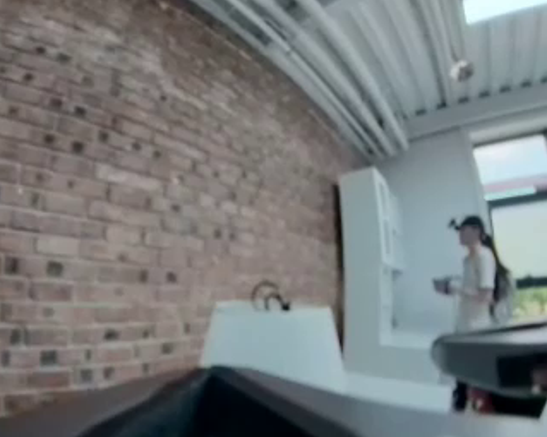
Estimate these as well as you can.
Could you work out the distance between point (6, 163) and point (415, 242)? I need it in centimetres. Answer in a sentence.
The real-world distance between point (6, 163) and point (415, 242) is approximately 297.9 cm.
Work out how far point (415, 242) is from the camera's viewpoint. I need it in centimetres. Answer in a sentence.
The range from the camera to point (415, 242) is 253.7 cm.
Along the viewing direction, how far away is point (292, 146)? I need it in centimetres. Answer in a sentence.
Relative to the camera, point (292, 146) sits at a depth of 155.8 cm.
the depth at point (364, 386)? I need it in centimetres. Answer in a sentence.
The camera is separated from point (364, 386) by 87.4 cm.
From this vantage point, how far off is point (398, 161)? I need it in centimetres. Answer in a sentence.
From where the picture was taken, point (398, 161) is about 281.5 cm away.
